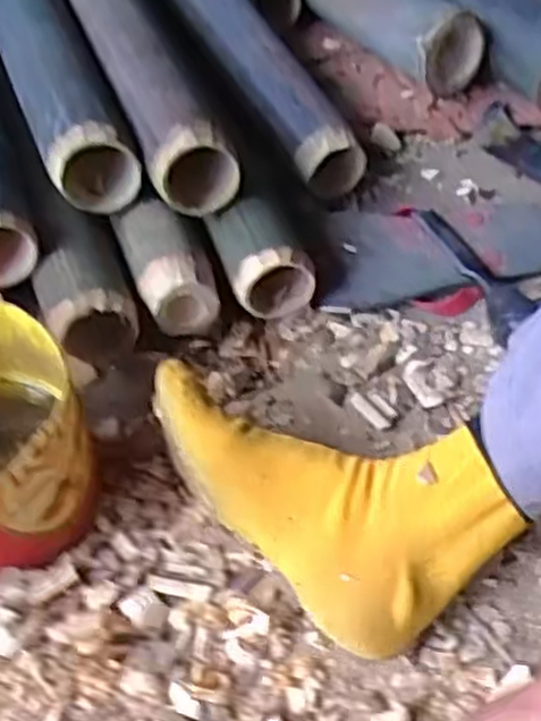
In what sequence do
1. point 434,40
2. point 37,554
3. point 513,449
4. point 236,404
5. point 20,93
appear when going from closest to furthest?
point 513,449 < point 37,554 < point 236,404 < point 20,93 < point 434,40

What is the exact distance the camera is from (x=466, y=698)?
455 millimetres

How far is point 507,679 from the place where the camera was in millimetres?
458

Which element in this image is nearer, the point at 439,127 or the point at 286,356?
the point at 286,356

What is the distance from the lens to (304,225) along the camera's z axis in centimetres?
68.8

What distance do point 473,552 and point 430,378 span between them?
17.2cm

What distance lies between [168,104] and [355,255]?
17.0 cm

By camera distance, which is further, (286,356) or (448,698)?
(286,356)

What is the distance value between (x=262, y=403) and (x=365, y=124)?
33.2 centimetres

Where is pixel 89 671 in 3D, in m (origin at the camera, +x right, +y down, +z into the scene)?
(-0.102, 0.175, 0.469)

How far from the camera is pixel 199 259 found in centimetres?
62.8

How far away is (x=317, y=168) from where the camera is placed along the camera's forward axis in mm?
716

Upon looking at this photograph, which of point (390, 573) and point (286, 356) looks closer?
point (390, 573)

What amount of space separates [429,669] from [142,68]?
1.539 feet

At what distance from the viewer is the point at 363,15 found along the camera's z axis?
0.860 meters

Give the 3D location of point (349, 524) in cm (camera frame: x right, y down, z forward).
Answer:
(4.5, 9.3, 47.1)

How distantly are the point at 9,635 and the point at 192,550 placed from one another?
0.379 ft

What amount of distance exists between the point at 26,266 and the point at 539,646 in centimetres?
41.9

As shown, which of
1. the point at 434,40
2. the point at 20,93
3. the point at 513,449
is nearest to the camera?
the point at 513,449

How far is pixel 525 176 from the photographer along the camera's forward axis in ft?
2.439

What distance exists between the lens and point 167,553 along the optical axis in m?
0.525

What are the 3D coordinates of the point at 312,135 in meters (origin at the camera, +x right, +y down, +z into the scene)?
(0.036, -0.175, 0.718)

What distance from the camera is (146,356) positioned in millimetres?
636
